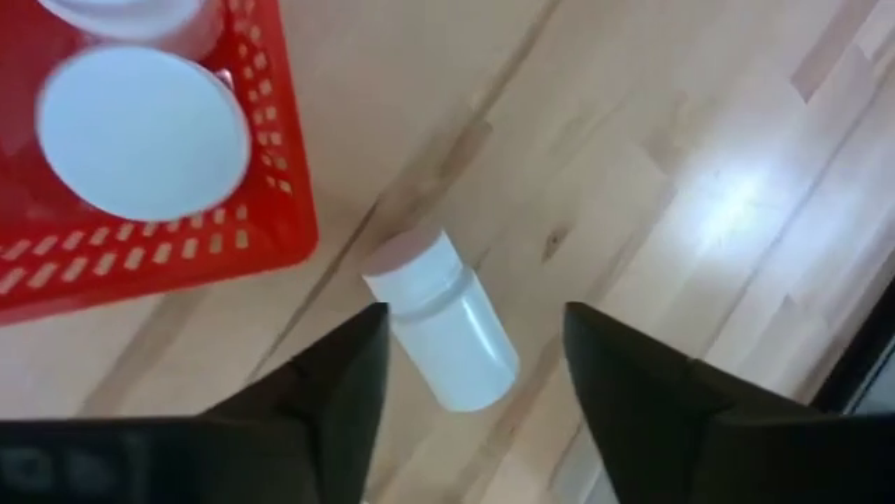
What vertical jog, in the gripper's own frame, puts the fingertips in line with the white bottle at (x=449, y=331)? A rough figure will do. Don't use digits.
Three centimetres down

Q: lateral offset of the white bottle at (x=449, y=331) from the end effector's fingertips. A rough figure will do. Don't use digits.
One centimetre to the left

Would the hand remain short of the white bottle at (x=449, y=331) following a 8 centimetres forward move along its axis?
No

